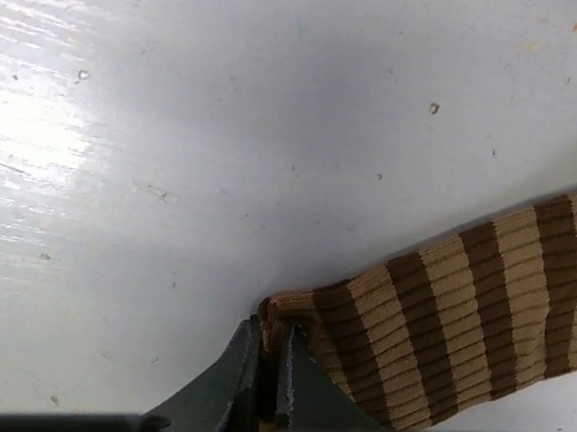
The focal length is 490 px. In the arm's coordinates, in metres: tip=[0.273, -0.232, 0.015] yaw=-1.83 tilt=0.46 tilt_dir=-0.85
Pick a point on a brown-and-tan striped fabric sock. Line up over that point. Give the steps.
Brown-and-tan striped fabric sock: pixel (562, 285)
Where the gripper would land: (271, 321)
Offset right in the picture ~ 0.098 m
Offset up in the picture ~ 0.005 m
Picture right, in the arm's axes = (cos(yaw), sin(yaw)) = (cos(-1.83), sin(-1.83)) = (-0.256, -0.967)
Picture up, in the arm's axes = (-sin(yaw), cos(yaw)) = (0.967, -0.256)
Move = offset right * picture right + offset up * picture up = 0.098 * (-0.256, -0.967) + 0.005 * (0.967, -0.256) = (-0.020, -0.096) m
Goal = tip + move = (0.273, -0.232) + (-0.020, -0.096) = (0.253, -0.328) m
Length of the move = sqrt((-0.020)**2 + (-0.096)**2) = 0.098 m
Lined up before the move (within 0.02 m)? 0.098 >= 0.02, so no
